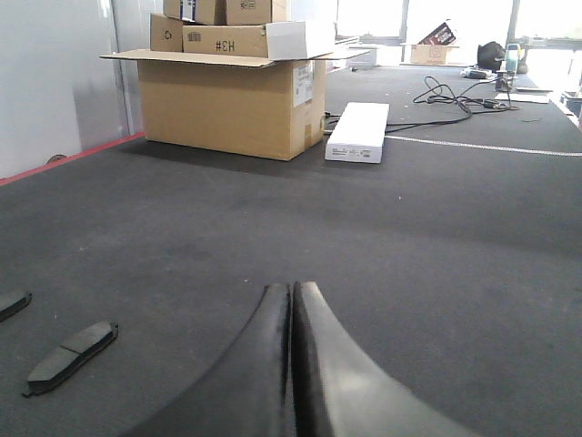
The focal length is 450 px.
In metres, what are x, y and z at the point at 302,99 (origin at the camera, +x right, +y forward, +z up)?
(0.029, 1.114, 0.258)

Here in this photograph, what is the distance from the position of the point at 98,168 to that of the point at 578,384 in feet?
3.235

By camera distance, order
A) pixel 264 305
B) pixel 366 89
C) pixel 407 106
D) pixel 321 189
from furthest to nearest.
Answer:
pixel 366 89 > pixel 407 106 > pixel 321 189 > pixel 264 305

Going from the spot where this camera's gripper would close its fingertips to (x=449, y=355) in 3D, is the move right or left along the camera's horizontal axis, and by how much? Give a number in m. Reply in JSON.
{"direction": "right", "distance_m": 0.171}

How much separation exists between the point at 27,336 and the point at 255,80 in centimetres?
73.9

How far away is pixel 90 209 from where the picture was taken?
33.10 inches

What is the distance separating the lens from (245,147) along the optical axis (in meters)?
1.148

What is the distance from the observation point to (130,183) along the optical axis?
969mm

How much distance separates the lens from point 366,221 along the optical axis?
79.6cm

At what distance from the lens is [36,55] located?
1.048 meters

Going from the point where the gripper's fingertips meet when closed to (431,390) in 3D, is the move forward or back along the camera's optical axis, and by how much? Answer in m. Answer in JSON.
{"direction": "forward", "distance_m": 0.321}

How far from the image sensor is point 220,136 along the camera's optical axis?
116.8cm

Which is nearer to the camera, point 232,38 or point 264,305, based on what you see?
point 264,305

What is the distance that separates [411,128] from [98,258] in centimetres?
107.0

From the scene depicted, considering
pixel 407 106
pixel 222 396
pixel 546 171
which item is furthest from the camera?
pixel 407 106

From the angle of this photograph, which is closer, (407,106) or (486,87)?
(407,106)

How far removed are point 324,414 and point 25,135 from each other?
1.176 m

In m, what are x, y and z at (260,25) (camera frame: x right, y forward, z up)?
(-0.069, 1.043, 0.411)

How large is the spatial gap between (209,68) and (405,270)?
0.722 meters

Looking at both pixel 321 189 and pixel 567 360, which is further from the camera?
pixel 321 189

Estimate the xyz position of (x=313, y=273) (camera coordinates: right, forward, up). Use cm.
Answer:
(3.2, 63.5, -9.8)

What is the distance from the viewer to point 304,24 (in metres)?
0.928

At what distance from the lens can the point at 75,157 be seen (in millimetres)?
1139

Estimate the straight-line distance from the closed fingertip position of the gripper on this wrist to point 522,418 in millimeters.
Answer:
394

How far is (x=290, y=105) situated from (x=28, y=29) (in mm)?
610

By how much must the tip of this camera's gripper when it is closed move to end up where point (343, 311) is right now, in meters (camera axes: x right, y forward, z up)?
(0.065, 0.434, -0.102)

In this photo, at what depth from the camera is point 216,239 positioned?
0.730 m
